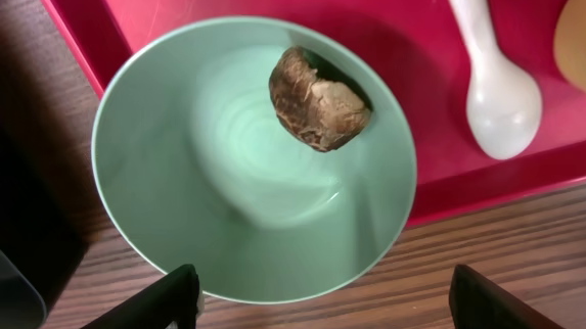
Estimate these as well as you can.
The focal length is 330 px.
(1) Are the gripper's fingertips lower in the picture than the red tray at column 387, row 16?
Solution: yes
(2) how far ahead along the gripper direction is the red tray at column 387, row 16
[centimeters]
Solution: roughly 8.6 centimeters
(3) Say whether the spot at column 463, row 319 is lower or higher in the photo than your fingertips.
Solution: lower
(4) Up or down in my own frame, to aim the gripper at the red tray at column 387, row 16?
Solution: up
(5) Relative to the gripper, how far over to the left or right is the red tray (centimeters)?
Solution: 2.6 centimeters to the right
